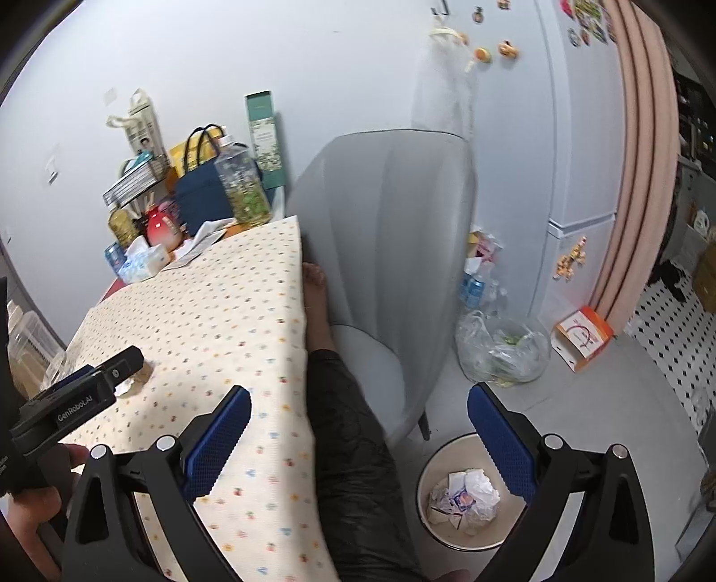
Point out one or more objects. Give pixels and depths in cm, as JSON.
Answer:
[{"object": "bin", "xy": [465, 491], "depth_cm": 53.1}]

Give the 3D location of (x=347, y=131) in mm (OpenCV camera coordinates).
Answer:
(-37, -641, 858)

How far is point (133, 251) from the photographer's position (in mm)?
522

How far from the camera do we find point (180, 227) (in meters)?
0.67

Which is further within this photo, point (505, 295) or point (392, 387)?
point (505, 295)

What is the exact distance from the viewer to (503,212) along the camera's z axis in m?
0.88

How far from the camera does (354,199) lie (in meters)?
0.54

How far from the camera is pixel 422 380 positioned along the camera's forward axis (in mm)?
448

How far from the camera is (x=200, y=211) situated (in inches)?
23.92

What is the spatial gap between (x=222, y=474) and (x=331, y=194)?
55.4cm

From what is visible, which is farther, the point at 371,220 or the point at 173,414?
the point at 371,220

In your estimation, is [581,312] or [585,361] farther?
[581,312]

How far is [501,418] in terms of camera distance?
0.08m

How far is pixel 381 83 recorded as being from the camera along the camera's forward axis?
0.75 metres

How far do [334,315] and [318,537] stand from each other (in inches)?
22.25

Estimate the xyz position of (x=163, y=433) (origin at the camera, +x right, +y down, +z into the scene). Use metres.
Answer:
(-0.214, 0.139, 0.223)

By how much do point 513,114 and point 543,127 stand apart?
12.5 cm

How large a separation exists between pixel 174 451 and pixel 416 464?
0.91 meters
